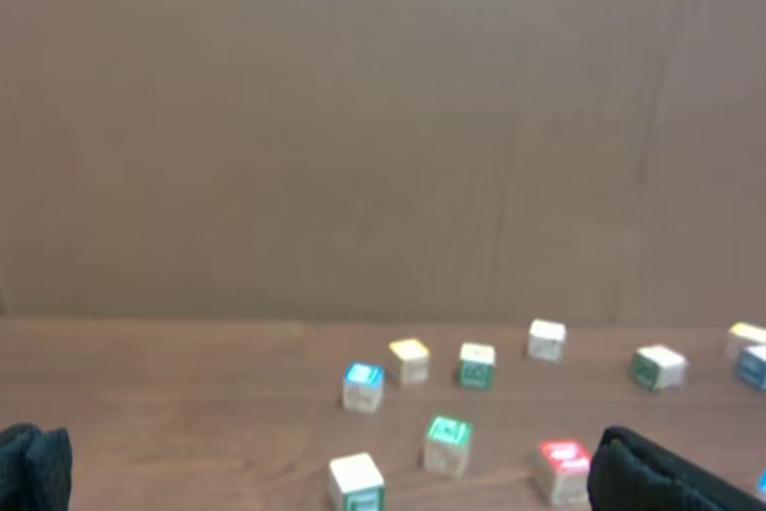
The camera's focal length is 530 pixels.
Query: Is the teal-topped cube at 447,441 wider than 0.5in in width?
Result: yep
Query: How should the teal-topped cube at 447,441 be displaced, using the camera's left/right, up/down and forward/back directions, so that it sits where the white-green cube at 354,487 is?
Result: left by 2.9in, down by 0.7in, back by 1.6in
